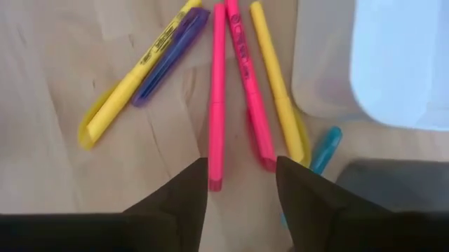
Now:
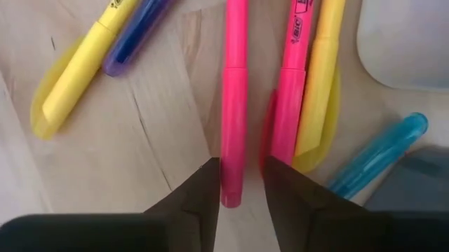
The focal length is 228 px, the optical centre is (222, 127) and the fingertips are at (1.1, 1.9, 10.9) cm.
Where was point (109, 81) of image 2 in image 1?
[133, 110]
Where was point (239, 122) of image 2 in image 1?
[220, 135]
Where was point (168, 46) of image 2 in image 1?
[173, 88]
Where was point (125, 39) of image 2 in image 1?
[148, 83]
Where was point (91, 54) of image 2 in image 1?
[124, 92]
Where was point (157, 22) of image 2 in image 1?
[168, 73]
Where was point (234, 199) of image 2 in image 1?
[218, 185]
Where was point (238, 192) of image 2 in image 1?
[220, 181]
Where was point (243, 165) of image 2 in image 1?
[224, 161]
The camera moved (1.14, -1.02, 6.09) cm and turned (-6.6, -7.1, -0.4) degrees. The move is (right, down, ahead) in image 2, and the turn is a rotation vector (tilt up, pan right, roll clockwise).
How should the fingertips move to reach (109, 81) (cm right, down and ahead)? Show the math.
Same point in image 1: (133, 110)
Lens distortion: small
With the camera's turn undone = (133, 110) rotated by (6.6, 7.1, 0.4) degrees = (163, 84)
Shift in x = 163 - 109 = 54 px
Pixels from centre = 163 - 222 = -59 px
Depth = (focal length * move right - pixels from centre * move ahead) / shift = (228 * 1.14 - (-59) * 6.09) / 54 = (259.92 - (-359.31)) / 54 = 619.23 / 54 = 11.5 cm
Right of the camera = (x - centre x) * depth / focal length = (109 - 222) * 11.5 / 228 = -5.7 cm
Down from the camera = (y - centre y) * depth / focal length = (81 - 127) * 11.5 / 228 = -2.3 cm
From the fingertips = (right, down, depth) - fingertips = (-5.7, -2.3, 11.5) - (1.1, 1.9, 10.9) = (-6.8, -4.2, 0.6) cm
Between the fingers? no
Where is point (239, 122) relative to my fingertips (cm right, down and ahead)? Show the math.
Same point in image 1: (220, 135)
Lens distortion: small, but there's too little parallax to triangulate reliably
Estimated depth ~ 9.8 cm
Right of the camera = (x - centre x) * depth / focal length = (239 - 222) * 9.8 / 228 = 0.7 cm
Down from the camera = (y - centre y) * depth / focal length = (122 - 127) * 9.8 / 228 = -0.2 cm
From the fingertips = (right, down, depth) - fingertips = (0.7, -0.2, 9.8) - (1.1, 1.9, 10.9) = (-0.4, -2.1, -1.1) cm
Between the fingers? no
